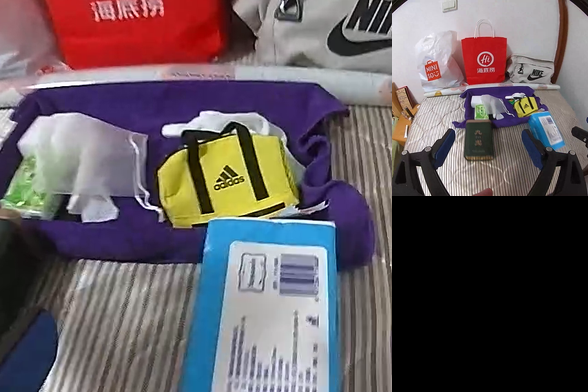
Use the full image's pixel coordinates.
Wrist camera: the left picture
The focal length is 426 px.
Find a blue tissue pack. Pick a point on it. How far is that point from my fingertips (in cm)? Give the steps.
Where the fingertips would meet: at (231, 310), depth ≈ 12.9 cm
Blue tissue pack: at (264, 338), depth ≈ 23.4 cm
Ahead = object depth - fingertip depth = 23.4 - 12.9 = 10.5 cm
Right of the fingertips ≈ 2.0 cm
Down from the fingertips ≈ 4.7 cm
Distance = √(ahead² + right² + down²) = √(10.5² + 2.0² + 4.7²) = 11.7 cm
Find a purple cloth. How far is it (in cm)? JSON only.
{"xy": [109, 235], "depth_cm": 32.3}
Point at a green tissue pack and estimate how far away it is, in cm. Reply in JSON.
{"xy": [30, 193], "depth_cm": 35.5}
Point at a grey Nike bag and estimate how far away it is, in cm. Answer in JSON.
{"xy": [378, 7], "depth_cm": 42.0}
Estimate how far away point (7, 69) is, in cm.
50.1
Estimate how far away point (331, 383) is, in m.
0.213
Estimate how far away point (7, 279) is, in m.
0.292
